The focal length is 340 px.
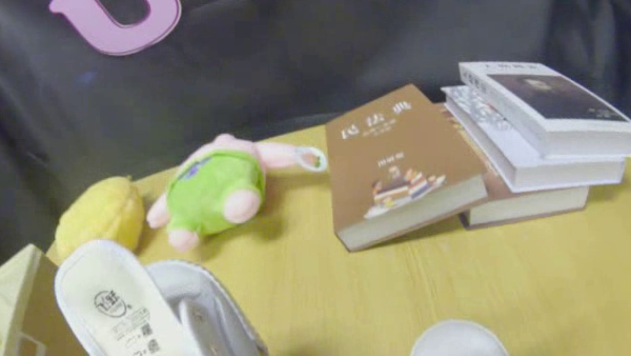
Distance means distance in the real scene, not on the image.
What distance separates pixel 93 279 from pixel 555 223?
412 mm

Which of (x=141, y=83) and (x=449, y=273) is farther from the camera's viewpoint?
(x=141, y=83)

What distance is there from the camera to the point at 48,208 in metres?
0.803

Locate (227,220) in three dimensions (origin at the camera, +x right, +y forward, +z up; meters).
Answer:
(-0.105, 0.403, -0.057)

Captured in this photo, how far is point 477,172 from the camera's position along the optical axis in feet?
0.987

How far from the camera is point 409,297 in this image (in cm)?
29.5

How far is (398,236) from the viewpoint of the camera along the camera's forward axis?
0.356m

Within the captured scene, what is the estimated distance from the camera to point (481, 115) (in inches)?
15.99

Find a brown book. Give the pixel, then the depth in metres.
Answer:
[400, 164], 0.372 metres

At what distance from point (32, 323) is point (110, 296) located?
0.206 meters

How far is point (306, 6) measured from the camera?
2.087ft

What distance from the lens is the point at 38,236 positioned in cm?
74.2

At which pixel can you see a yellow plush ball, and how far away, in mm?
(101, 214), 436 mm

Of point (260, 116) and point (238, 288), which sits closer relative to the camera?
point (238, 288)

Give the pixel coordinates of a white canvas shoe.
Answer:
(195, 338)

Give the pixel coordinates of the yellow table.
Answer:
(577, 312)

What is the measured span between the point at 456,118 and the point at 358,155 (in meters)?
0.173

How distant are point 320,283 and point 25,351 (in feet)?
0.937

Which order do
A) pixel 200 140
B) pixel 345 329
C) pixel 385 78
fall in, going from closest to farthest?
pixel 345 329, pixel 385 78, pixel 200 140

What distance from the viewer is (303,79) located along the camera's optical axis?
738 millimetres

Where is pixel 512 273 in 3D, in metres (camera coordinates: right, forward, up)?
(0.196, 0.286, -0.090)
